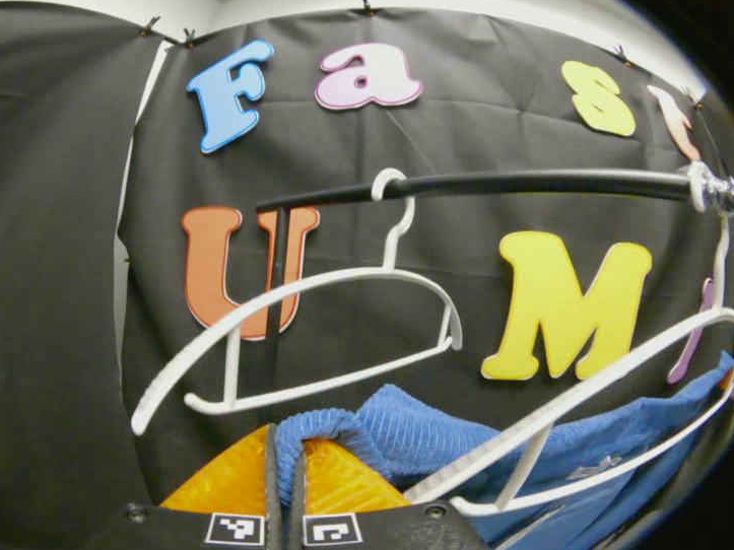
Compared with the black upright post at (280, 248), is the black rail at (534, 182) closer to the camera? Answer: yes
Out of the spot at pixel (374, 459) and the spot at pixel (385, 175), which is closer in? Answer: spot at pixel (374, 459)
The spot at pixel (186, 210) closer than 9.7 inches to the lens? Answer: no
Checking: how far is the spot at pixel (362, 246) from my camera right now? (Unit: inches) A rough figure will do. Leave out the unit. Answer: 22
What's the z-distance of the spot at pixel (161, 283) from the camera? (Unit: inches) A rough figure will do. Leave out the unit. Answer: 23
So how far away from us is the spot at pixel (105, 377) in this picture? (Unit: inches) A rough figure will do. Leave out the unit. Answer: 20
